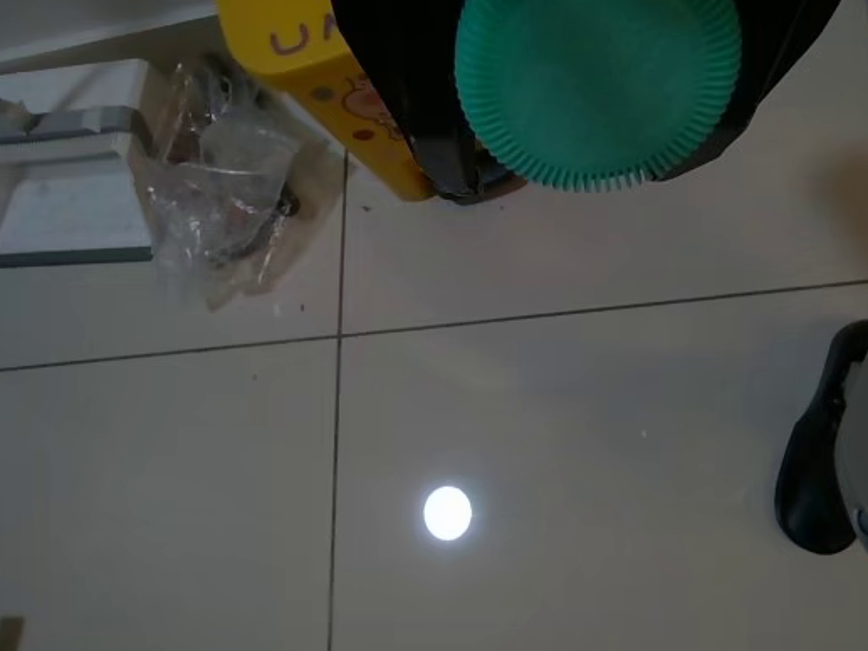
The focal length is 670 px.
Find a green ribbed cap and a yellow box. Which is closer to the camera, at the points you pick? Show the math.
Green ribbed cap: pixel (598, 37), depth: about 6.6 cm
Yellow box: pixel (272, 9), depth: about 42.5 cm
Depths: 6.6 < 42.5
Answer: green ribbed cap
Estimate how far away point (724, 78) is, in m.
0.07
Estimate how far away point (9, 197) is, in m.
0.77
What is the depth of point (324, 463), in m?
0.61
